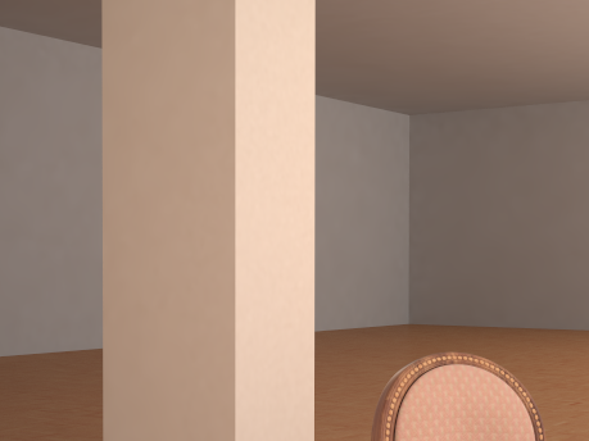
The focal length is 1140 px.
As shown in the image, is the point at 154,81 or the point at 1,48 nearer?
the point at 154,81

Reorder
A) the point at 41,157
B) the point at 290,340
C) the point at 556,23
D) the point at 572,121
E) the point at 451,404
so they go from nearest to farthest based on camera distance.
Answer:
1. the point at 451,404
2. the point at 290,340
3. the point at 556,23
4. the point at 41,157
5. the point at 572,121

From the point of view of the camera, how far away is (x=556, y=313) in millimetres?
19964

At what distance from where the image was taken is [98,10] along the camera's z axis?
518 inches

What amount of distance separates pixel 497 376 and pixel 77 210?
13024 mm

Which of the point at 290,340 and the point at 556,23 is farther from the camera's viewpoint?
the point at 556,23

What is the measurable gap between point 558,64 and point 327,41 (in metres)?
3.68

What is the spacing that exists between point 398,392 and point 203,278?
11.1 ft

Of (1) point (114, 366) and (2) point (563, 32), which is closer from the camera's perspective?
(1) point (114, 366)

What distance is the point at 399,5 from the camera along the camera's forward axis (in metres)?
12.8

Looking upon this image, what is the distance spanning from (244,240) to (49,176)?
9.55 m

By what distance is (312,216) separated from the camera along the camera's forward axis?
19.6ft

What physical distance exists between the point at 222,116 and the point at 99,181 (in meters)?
10.0

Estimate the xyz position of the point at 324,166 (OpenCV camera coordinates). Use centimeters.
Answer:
(51, -92, 1953)

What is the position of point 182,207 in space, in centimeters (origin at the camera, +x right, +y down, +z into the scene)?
(-55, -6, 566)

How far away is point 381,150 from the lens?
21055mm

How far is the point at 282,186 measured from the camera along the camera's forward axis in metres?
5.77

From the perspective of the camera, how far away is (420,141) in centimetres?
2174

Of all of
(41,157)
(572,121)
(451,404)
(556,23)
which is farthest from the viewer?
(572,121)

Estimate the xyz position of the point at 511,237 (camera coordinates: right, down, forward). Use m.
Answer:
(3.93, 0.32, 20.53)

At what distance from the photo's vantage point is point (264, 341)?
5.62 metres

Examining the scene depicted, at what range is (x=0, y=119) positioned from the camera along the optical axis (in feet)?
46.0

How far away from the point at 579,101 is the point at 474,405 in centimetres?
1834
